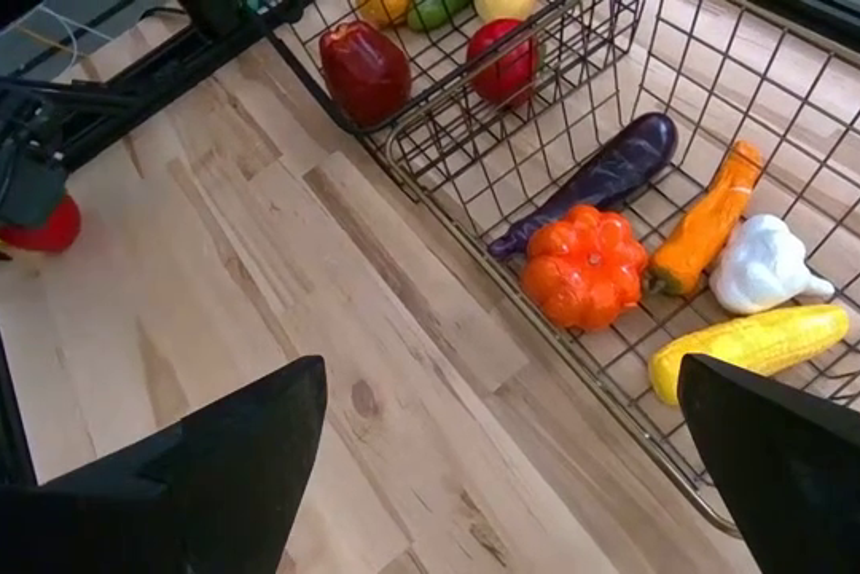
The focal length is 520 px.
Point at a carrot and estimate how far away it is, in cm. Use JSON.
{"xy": [706, 224], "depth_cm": 34.2}
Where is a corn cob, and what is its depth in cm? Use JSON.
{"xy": [749, 346], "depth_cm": 30.2}
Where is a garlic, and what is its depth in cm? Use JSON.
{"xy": [765, 262], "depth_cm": 30.7}
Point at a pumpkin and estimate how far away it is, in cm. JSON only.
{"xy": [585, 267], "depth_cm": 32.4}
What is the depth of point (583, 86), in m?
0.46
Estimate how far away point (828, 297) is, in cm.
33.4
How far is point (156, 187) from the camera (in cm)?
53.8
